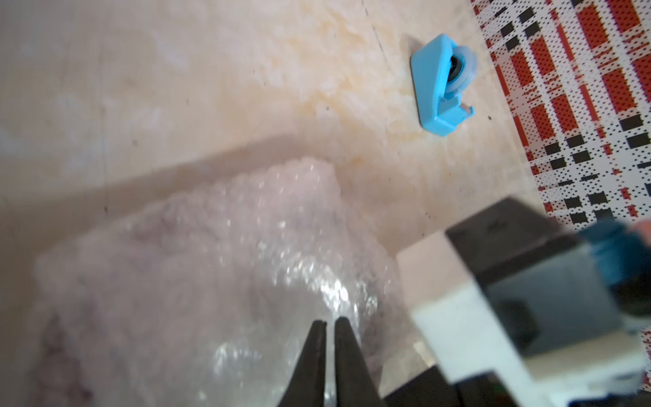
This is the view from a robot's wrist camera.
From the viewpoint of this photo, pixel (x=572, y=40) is 16.1 inches away.
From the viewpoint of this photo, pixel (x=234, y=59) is 6.2 inches away.
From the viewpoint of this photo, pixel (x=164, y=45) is 5.3 inches away.
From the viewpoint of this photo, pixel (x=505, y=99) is 17.8 inches away.
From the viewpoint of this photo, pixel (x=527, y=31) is 17.8 inches away.
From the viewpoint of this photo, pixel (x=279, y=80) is 6.8 inches away.
